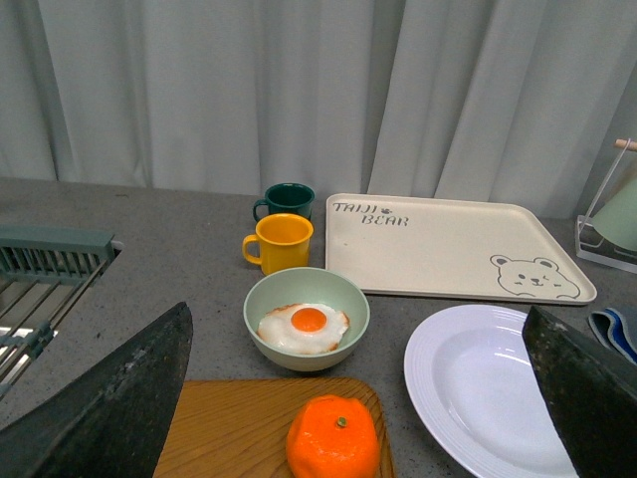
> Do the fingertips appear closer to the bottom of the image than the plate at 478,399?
No.
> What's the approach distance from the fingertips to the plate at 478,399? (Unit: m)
0.188m.
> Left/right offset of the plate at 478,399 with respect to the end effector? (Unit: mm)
Right: 152mm.
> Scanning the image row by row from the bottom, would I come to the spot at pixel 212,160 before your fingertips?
No.
